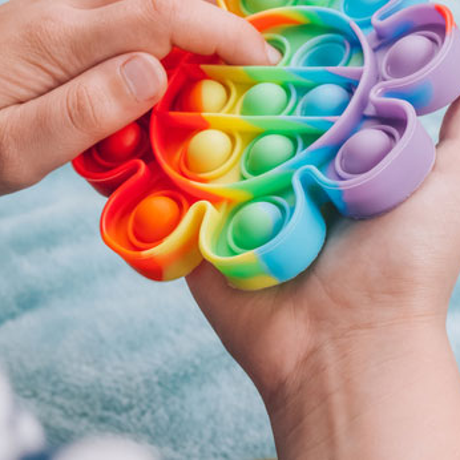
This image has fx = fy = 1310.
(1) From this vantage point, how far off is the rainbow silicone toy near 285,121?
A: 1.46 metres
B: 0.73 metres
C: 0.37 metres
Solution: C
